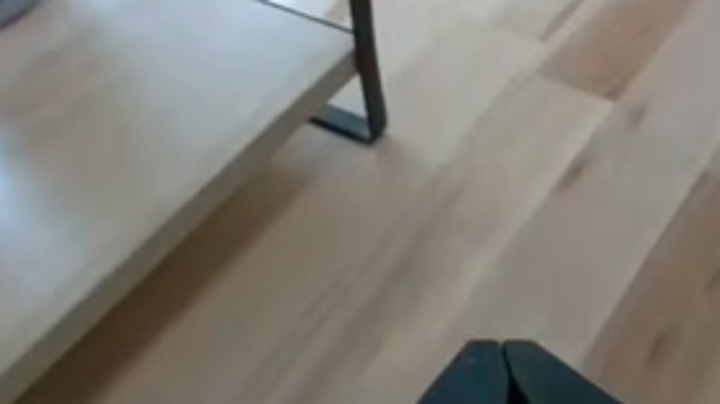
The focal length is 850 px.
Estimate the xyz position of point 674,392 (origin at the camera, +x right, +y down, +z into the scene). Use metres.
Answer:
(0.096, 0.058, 0.247)

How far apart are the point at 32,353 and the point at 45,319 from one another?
10 millimetres

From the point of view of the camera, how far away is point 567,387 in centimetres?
8.7

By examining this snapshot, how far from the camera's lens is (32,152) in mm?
292

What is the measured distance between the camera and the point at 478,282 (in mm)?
287

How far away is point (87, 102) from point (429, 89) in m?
0.136

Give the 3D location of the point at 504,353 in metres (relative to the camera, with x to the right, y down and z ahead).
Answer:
(0.017, 0.018, 0.099)

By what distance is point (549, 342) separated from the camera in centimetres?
26.6

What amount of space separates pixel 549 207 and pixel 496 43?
0.102m

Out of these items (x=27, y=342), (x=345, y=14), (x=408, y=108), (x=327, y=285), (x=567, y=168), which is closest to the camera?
(x=27, y=342)

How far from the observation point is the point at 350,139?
13.54 inches

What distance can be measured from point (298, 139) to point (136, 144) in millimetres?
78

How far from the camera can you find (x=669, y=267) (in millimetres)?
280

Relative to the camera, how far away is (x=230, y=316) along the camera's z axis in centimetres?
29.0

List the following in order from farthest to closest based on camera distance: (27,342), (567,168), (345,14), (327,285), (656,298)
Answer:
(345,14)
(567,168)
(327,285)
(656,298)
(27,342)

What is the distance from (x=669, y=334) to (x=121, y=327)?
0.182 meters

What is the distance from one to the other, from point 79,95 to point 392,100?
0.403 ft

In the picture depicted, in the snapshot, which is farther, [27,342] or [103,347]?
[103,347]

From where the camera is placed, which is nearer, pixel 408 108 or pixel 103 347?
pixel 103 347

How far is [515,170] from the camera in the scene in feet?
1.049

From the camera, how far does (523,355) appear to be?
0.099 meters

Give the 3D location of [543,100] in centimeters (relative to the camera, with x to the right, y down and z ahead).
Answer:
(7.6, -4.2, 34.6)
